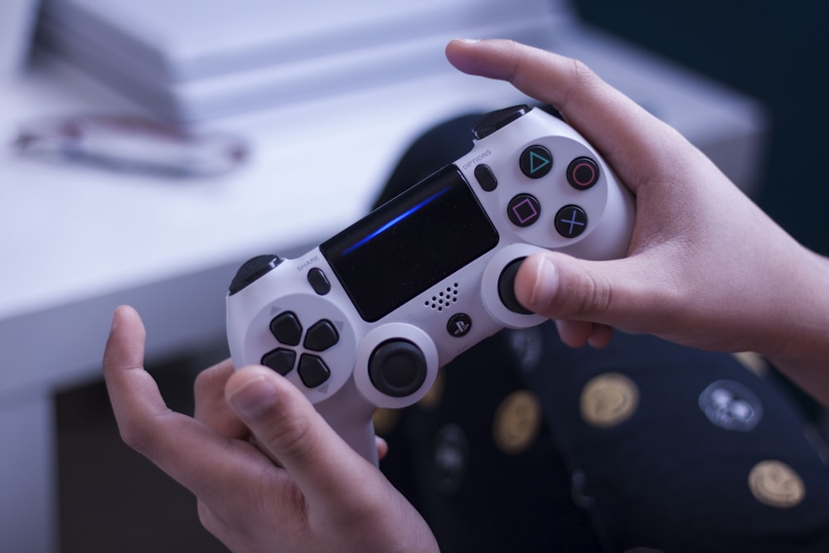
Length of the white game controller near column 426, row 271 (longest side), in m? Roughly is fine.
0.15

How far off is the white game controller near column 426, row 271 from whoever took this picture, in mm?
445

